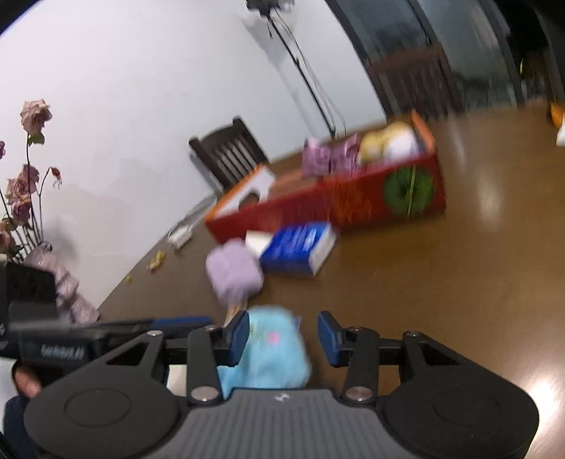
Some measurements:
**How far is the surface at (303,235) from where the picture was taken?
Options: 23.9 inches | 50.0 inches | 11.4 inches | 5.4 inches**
11.4 inches

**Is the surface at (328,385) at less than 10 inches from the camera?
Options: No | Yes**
Yes

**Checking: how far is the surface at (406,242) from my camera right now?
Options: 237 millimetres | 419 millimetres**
237 millimetres

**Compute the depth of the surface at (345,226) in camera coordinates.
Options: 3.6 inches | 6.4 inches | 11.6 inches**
11.6 inches

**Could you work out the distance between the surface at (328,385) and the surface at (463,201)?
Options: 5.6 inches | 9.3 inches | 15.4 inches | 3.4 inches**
9.3 inches

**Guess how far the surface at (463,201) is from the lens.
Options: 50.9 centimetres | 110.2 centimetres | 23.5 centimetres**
23.5 centimetres

